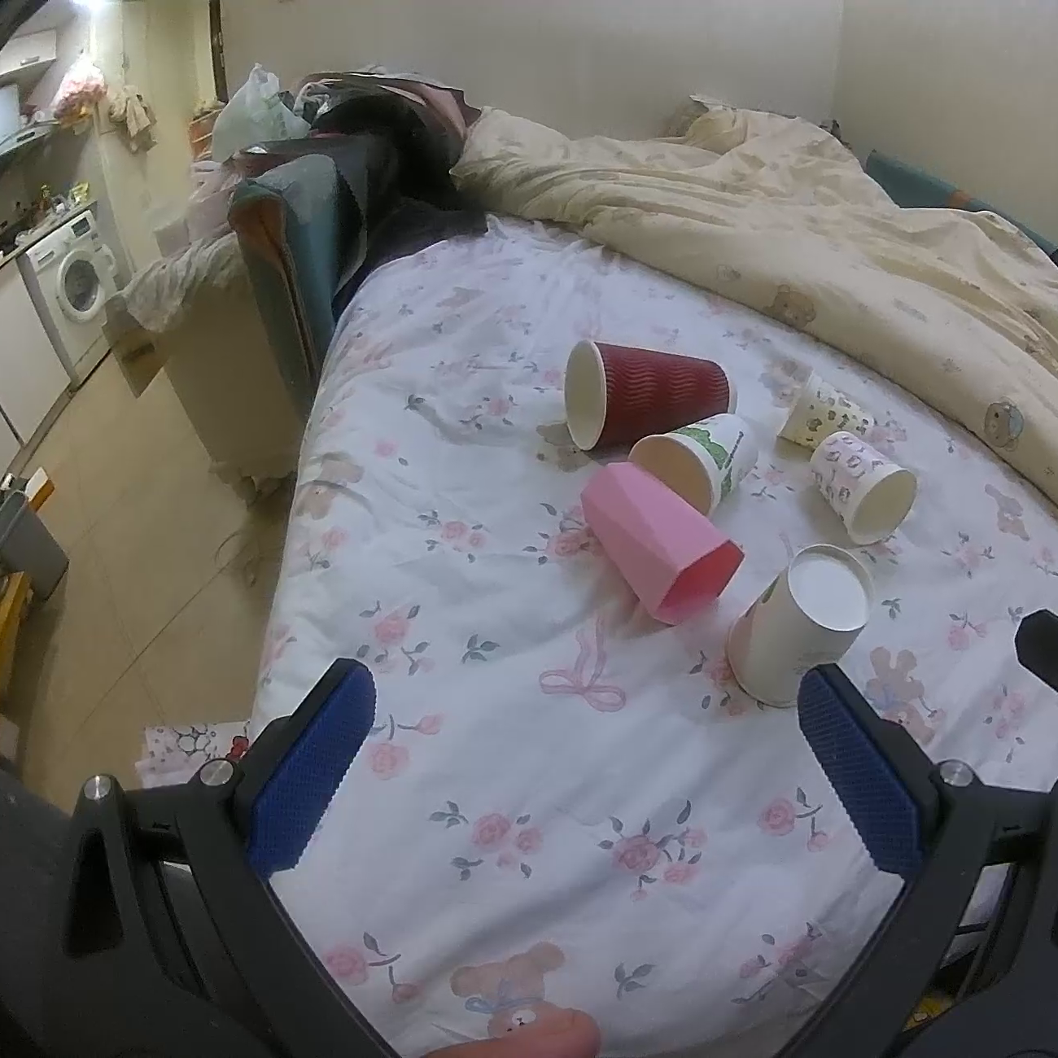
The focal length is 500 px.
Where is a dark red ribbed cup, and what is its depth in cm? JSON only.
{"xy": [624, 395], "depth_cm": 35.0}
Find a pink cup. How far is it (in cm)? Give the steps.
Location: (665, 548)
Edge pixels: (621, 573), (686, 502)
Size in the image = √((686 - 621)² + (573 - 502)²) = 96 px
True size ≈ 5.6 cm
Distance = focal length × true size / size in the image = 500 × 5.6 / 96 = 29.2 cm
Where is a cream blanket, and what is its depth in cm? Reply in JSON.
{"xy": [755, 207], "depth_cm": 71.5}
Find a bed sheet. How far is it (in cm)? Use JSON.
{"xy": [566, 813], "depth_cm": 21.6}
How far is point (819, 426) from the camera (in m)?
0.39
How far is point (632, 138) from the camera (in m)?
1.27
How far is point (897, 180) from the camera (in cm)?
100.5
